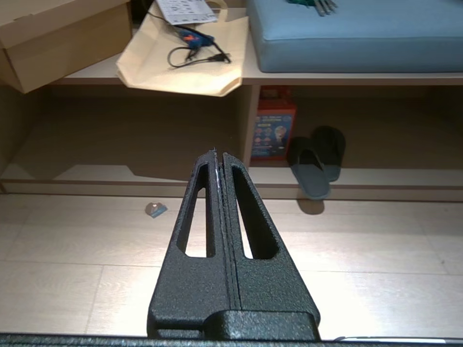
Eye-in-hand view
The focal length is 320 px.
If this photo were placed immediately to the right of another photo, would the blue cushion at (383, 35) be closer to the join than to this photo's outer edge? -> no
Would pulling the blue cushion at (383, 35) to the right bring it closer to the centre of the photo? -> no
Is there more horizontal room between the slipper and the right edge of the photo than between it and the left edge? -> no
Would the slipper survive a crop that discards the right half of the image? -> no
